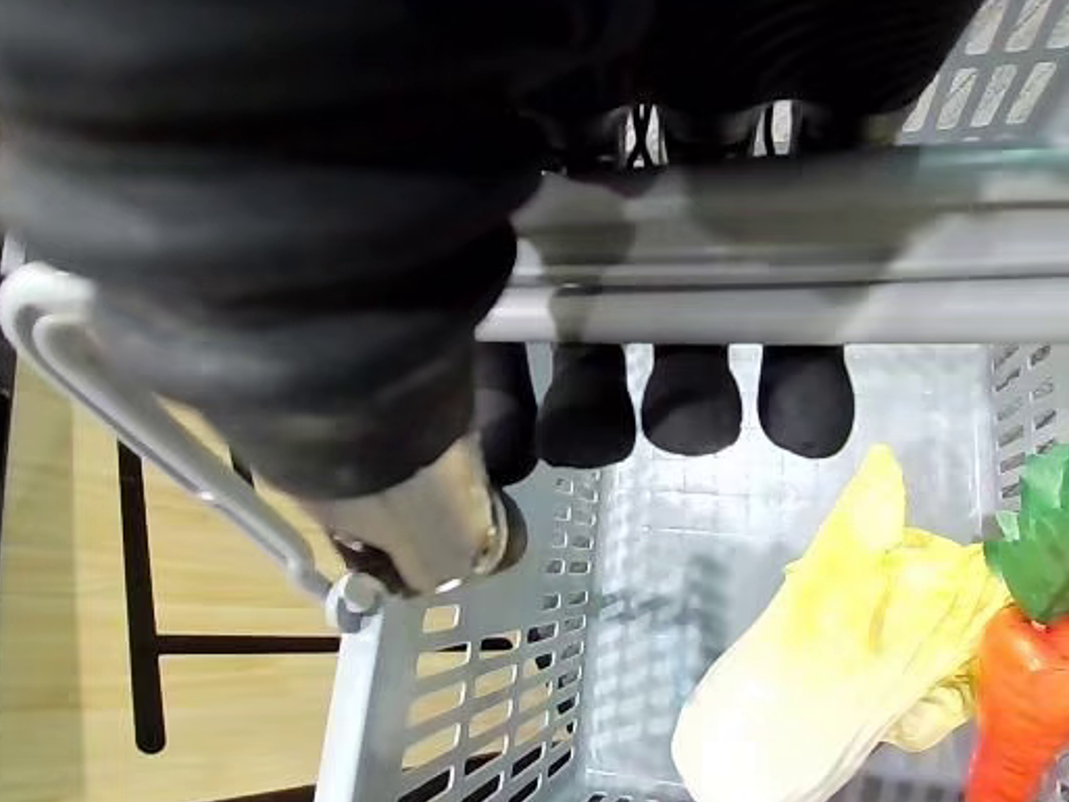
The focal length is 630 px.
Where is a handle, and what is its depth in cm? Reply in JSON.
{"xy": [934, 238], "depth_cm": 8.1}
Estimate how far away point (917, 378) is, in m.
0.334
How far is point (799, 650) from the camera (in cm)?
27.3
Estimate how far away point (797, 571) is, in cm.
28.5
